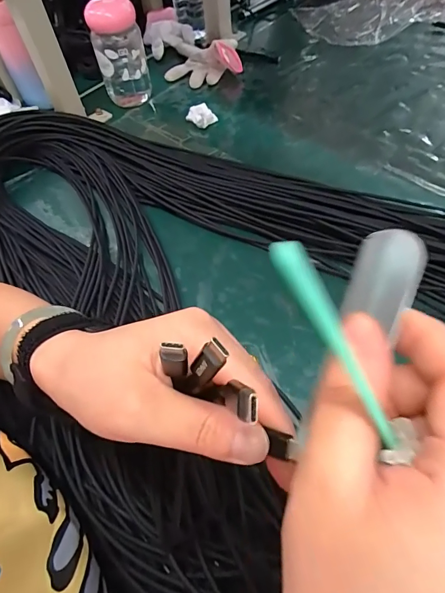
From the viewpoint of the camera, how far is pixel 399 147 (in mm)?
523

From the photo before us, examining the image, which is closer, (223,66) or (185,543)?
(185,543)

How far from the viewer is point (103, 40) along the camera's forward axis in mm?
522

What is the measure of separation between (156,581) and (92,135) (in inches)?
19.89

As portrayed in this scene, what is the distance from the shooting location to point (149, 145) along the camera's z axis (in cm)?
52.7

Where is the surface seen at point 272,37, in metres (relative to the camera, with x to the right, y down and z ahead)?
(0.100, -0.514, 0.751)

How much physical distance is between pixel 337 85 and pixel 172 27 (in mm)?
325

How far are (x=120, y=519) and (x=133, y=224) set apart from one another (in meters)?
0.32

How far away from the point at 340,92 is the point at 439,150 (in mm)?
193

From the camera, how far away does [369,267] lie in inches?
5.17

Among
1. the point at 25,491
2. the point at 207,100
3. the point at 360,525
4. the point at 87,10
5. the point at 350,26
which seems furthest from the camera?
the point at 350,26

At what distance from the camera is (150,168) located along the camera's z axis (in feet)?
1.62

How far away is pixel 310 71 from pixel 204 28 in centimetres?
23.8

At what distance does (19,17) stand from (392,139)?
0.51 meters

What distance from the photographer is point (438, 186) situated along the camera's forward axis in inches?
18.56

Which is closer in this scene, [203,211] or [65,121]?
[203,211]

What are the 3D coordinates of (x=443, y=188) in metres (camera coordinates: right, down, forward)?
(0.274, -0.133, 0.469)

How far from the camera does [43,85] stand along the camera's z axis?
0.57 m

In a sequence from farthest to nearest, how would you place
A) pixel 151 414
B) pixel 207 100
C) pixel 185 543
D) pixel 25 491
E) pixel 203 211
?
pixel 207 100
pixel 203 211
pixel 185 543
pixel 25 491
pixel 151 414

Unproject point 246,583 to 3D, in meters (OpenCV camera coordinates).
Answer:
(0.015, 0.176, 0.231)

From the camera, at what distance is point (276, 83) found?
63.7 cm

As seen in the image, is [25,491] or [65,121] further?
[65,121]

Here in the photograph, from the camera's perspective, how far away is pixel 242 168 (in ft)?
1.64
